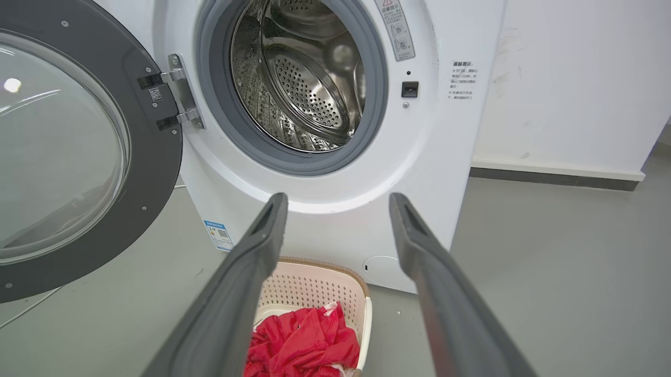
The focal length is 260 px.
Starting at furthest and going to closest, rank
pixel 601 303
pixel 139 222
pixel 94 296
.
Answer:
pixel 94 296 → pixel 601 303 → pixel 139 222

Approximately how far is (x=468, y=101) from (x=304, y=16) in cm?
54.5

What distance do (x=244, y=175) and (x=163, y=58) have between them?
0.856 feet

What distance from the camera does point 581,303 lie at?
1.846ft

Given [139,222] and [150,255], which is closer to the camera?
[139,222]

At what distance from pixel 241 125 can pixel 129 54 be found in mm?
206

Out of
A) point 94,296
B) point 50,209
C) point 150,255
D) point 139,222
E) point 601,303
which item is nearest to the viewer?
point 50,209

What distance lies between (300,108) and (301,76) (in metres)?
0.100

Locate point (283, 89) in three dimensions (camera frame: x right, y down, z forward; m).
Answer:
(-0.152, -0.310, 0.830)

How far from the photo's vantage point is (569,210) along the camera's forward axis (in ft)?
2.646

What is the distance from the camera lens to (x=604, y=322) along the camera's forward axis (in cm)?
52.2

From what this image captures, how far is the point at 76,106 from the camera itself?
0.362 m

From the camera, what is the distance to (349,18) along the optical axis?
0.342 meters

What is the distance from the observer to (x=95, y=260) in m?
0.442

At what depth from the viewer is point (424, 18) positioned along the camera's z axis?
312 mm

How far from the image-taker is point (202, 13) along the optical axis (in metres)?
0.410

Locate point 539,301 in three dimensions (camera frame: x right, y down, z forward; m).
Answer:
(0.477, 0.264, 0.581)

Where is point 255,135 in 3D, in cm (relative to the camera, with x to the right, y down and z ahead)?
(-16.3, -11.0, 55.4)

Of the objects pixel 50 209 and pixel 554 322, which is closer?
pixel 50 209

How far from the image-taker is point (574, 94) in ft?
2.488

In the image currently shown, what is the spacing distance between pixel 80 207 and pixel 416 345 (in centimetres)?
66.2

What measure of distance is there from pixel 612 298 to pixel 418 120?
651 millimetres

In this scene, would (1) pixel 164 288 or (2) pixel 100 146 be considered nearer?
(2) pixel 100 146
